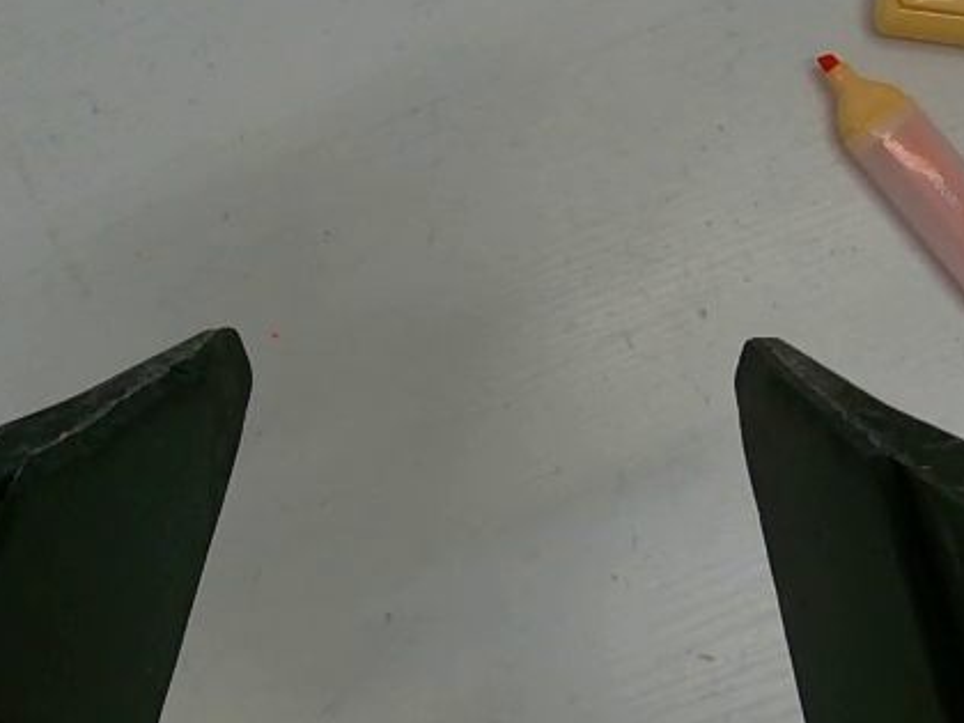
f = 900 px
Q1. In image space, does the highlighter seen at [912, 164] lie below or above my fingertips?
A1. Above

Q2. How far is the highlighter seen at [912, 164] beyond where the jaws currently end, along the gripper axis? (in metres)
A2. Approx. 0.106 m

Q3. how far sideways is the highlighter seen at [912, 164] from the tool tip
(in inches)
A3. 4.7 in to the right

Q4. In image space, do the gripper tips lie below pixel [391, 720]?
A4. No

